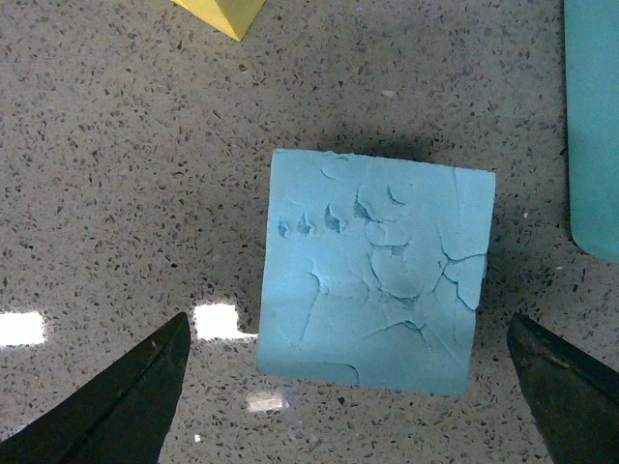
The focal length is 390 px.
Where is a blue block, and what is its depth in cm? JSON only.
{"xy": [377, 241], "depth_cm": 9.8}
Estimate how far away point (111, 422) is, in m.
0.066
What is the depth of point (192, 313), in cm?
16.2
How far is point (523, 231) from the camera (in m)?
0.151
